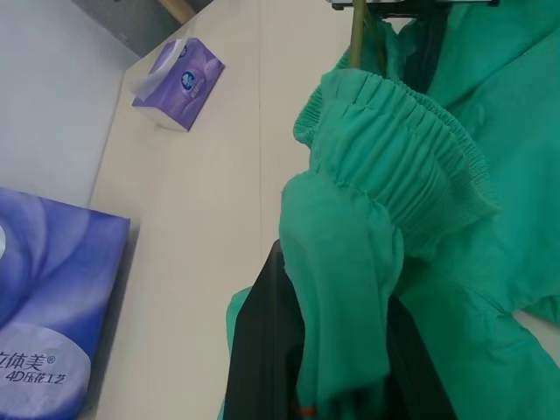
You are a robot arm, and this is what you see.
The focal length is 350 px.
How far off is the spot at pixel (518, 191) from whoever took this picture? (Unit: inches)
7.2 in.
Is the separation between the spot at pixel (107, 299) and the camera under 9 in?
No.
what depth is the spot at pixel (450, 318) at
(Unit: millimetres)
160 mm.
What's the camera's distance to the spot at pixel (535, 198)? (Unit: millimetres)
180 mm.
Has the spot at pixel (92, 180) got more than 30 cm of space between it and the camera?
Yes.
